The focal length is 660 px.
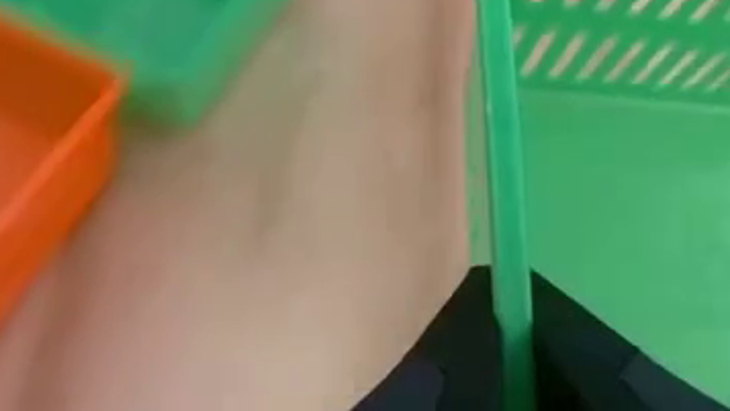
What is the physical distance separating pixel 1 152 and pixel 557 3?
21.5 centimetres

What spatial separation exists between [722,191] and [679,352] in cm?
4.7

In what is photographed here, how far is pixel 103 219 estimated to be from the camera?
10.27 inches

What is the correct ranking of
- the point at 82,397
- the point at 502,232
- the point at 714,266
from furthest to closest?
the point at 82,397, the point at 714,266, the point at 502,232

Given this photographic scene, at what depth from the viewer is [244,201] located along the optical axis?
267mm

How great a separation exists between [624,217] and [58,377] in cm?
19.0

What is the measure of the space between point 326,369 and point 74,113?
126 mm

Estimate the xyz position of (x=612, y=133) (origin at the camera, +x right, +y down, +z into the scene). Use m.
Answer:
(0.067, -0.019, 0.174)

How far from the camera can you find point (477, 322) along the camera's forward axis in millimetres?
82

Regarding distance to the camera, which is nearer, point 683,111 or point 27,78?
point 683,111

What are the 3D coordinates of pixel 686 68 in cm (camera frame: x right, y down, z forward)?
(8.5, -3.6, 16.6)

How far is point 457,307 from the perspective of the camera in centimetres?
8.7

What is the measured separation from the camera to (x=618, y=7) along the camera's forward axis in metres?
0.146

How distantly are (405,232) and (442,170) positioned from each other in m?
0.032

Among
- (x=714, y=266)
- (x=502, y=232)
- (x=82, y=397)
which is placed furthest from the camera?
(x=82, y=397)

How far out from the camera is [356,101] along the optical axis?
0.288 meters

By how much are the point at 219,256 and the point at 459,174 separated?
0.100 meters

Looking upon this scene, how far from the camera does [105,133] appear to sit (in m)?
0.231

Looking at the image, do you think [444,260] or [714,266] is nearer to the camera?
[714,266]

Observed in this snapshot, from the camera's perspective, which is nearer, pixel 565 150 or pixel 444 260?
pixel 565 150

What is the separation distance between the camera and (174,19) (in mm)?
297

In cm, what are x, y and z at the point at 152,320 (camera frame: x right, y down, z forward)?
(-7.3, 4.0, 24.7)

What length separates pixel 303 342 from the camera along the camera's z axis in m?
0.247
